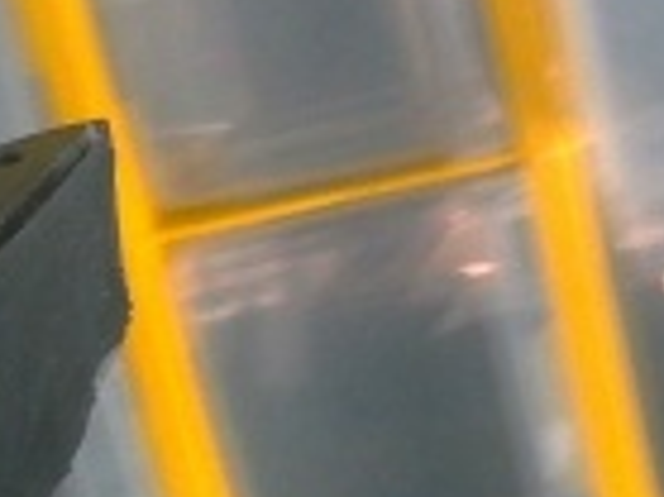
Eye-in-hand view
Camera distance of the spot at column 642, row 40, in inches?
8in
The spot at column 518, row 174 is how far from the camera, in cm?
22cm
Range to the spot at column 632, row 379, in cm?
23cm
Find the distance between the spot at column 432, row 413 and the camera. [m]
0.24m
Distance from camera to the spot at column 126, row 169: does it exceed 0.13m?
yes
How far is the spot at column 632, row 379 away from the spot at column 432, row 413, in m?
0.05m
